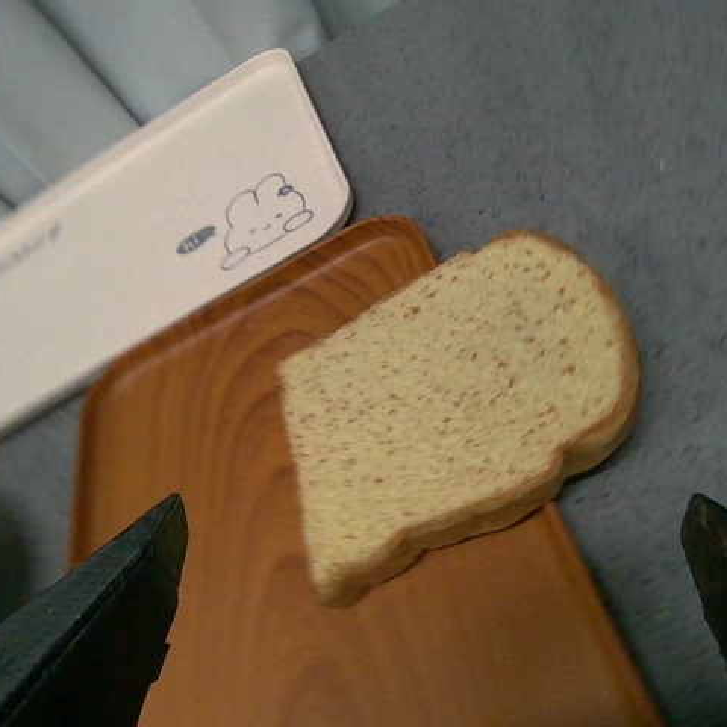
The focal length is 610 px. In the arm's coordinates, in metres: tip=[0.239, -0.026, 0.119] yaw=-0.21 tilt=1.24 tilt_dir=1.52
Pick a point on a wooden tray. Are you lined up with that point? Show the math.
Wooden tray: at (496, 632)
Going straight down, the gripper lands at: (558, 671)
Offset right in the picture ~ -0.019 m
Offset up in the picture ~ 0.014 m
Picture right, in the arm's axes = (cos(yaw), sin(yaw)) = (cos(-0.21), sin(-0.21)) = (0.978, -0.208)
Picture up, in the arm's axes = (-sin(yaw), cos(yaw)) = (0.208, 0.978)
Move = offset right * picture right + offset up * picture up = -0.019 * (0.978, -0.208) + 0.014 * (0.208, 0.978) = (-0.016, 0.018) m
Target = tip + move = (0.239, -0.026) + (-0.016, 0.018) = (0.223, -0.008) m
Distance to move = sqrt((-0.016)**2 + 0.018**2) = 0.024 m
Lined up (within 0.02 m)? 0.024 >= 0.02, so no
